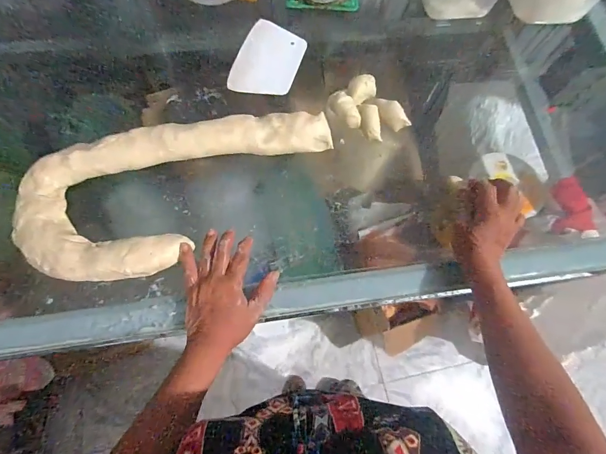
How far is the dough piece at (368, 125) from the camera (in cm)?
51.6
